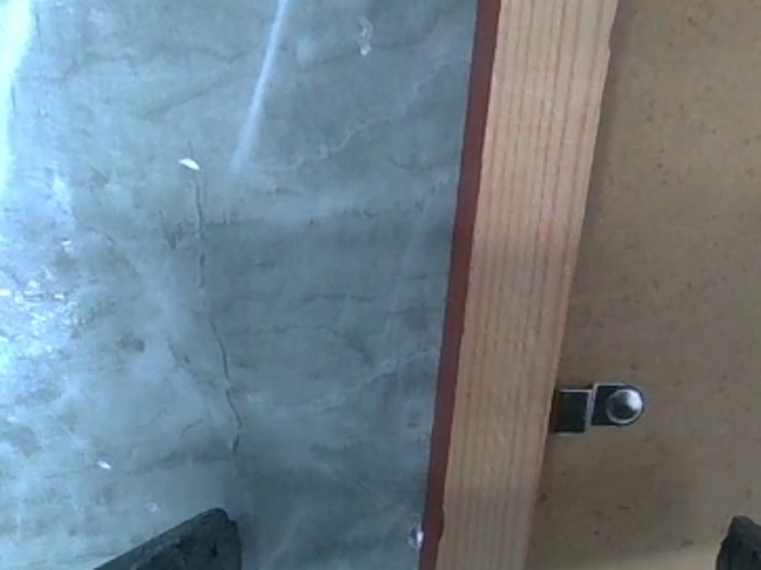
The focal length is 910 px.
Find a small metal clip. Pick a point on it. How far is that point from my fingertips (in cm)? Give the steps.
Where the fingertips would meet: pixel (476, 529), depth ≈ 14.9 cm
Small metal clip: pixel (604, 405), depth ≈ 15.4 cm
Ahead = object depth - fingertip depth = 15.4 - 14.9 = 0.5 cm
Right of the fingertips ≈ 2.2 cm
Down from the fingertips ≈ -2.0 cm
Straight-line distance = sqrt(ahead^2 + right^2 + down^2) = sqrt(0.5^2 + 2.2^2 + (-2.0)^2) = 3.0 cm
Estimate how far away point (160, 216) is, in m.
0.126
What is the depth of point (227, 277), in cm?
13.2
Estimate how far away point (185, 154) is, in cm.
12.3
